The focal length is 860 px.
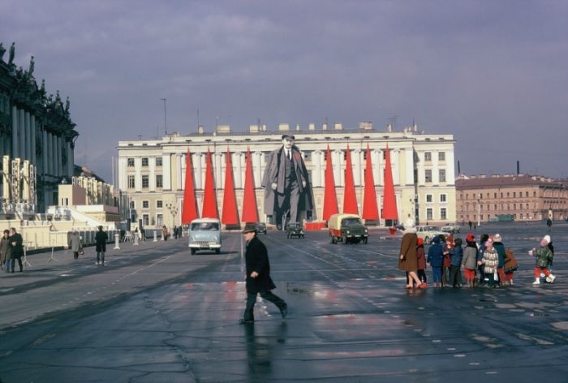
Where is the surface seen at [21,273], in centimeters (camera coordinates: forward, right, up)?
(3612, -1105, -343)

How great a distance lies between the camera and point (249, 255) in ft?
53.1

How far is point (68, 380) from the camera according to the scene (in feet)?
34.1

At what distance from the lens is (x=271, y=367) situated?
11.1 meters

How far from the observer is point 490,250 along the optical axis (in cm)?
2314

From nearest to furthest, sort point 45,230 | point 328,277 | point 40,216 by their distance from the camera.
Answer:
1. point 328,277
2. point 45,230
3. point 40,216

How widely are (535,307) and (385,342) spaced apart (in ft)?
19.8

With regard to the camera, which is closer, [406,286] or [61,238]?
[406,286]

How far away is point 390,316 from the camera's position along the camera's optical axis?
16594 mm

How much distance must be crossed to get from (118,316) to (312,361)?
7205mm

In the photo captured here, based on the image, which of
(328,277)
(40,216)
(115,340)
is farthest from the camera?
(40,216)

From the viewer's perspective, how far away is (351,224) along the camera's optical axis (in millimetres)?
68750

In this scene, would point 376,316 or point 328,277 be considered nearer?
point 376,316

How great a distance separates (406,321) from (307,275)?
589 inches

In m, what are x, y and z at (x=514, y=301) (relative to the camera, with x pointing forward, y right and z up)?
(19.33, 5.20, -2.48)

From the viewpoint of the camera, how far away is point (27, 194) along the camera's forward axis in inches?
3088

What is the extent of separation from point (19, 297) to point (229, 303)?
6717 mm

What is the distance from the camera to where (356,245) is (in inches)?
2537

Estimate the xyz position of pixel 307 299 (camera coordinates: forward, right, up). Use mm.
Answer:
(21109, 589, -2644)

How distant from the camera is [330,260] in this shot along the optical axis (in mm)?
41250

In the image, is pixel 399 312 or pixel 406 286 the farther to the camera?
pixel 406 286

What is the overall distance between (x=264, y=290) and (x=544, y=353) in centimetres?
606

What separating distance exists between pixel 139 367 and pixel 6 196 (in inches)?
2727
